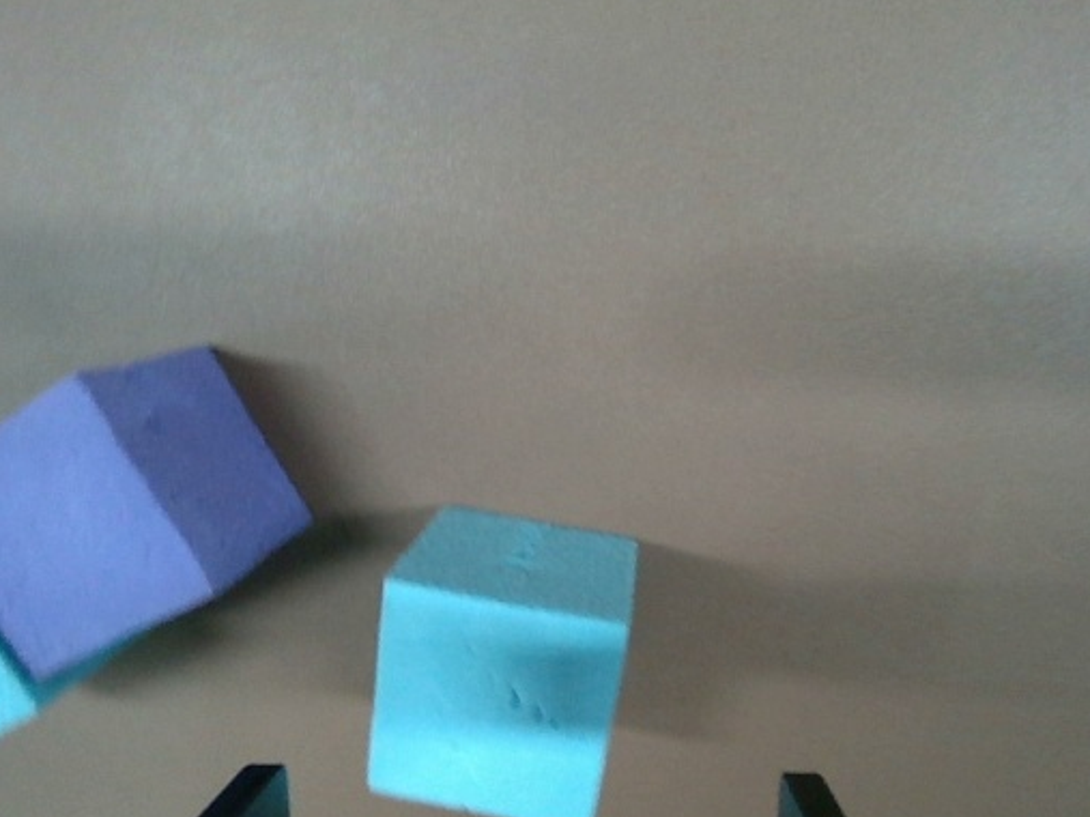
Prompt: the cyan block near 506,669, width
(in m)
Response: 0.059 m

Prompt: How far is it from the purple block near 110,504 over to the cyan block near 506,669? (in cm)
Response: 10.1 cm

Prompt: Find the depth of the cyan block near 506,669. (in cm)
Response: 19.8 cm

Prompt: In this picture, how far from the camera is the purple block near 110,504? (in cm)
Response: 19.5 cm

